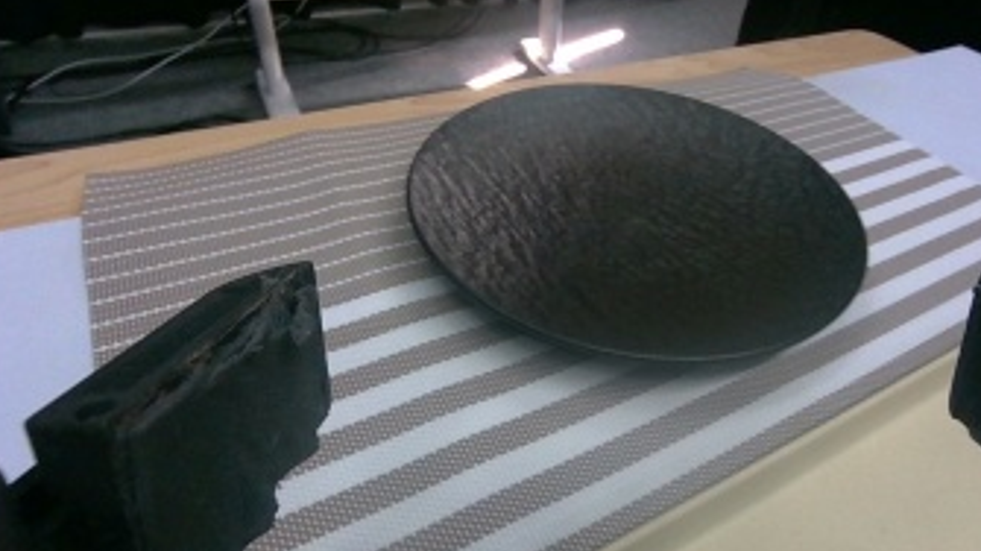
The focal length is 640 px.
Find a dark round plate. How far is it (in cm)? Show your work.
Location: (628, 218)
Edge pixels: (407, 187), (864, 257)
Apparent span = √((864 - 407)² + (257 - 187)²) = 462 px
True span ≈ 20.0 cm
Distance from the camera = focal length · true span / apparent span = 640 · 20.0 / 462 = 27.7 cm
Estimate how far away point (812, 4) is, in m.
1.371
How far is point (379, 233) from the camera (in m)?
0.286
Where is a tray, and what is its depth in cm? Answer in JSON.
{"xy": [856, 529], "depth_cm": 20.0}
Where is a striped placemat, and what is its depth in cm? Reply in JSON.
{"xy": [513, 446], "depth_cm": 21.1}
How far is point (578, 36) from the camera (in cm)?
210.1
